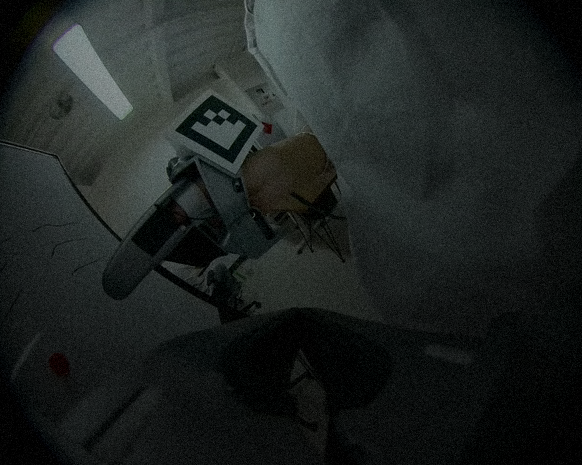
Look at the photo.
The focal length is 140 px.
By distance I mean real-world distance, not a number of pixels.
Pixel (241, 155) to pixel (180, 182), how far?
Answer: It's about 6.2 cm.
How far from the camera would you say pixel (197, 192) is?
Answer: Depth: 12.0 cm.
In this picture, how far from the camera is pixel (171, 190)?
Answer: Pixel (171, 190) sits about 10.3 cm away.
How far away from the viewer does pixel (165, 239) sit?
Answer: Estimated at 10.4 cm.
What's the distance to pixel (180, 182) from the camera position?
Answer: It's roughly 11.0 cm from the lens.
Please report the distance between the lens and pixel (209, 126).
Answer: It's 10.2 cm away.
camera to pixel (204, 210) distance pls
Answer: Pixel (204, 210) sits about 12.8 cm away.
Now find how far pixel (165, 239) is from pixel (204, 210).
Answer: 4.5 cm or so.
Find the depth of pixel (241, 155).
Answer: Approximately 12.3 cm.
